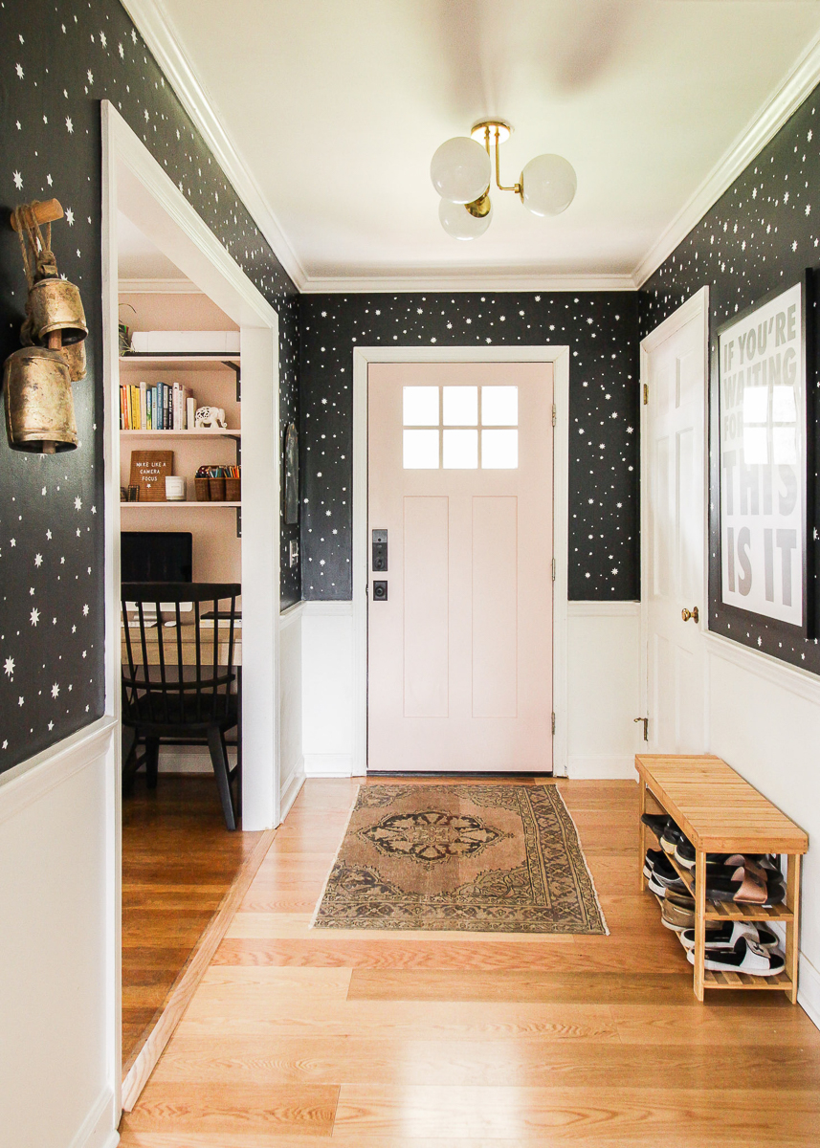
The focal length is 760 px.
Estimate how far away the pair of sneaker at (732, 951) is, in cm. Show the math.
Opposite edges: (682, 943), (783, 956)
True span across the view: about 27.2 cm
Span in pixels = sqrt((783 - 682)^2 + (956 - 943)^2) = 102 px
Distance = focal length * true span / span in pixels = 760 * 27.2 / 102 = 202.7 cm
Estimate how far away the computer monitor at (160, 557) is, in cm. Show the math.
Opposite edges: (120, 557), (192, 557)
True span across the view: about 34.3 cm
Span in pixels = 192 - 120 = 72 px
Distance = focal length * true span / span in pixels = 760 * 34.3 / 72 = 362.1 cm
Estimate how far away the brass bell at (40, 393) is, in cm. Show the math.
Opposite edges: (35, 346), (46, 453)
True span across the view: about 16.3 cm
Span in pixels = sqrt((46 - 35)^2 + (453 - 346)^2) = 108 px
Distance = focal length * true span / span in pixels = 760 * 16.3 / 108 = 114.7 cm
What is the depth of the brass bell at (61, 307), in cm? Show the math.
Opposite edges: (63, 279), (63, 344)
True span across the view: about 10.1 cm
Span in pixels = 344 - 279 = 65 px
Distance = focal length * true span / span in pixels = 760 * 10.1 / 65 = 118.1 cm
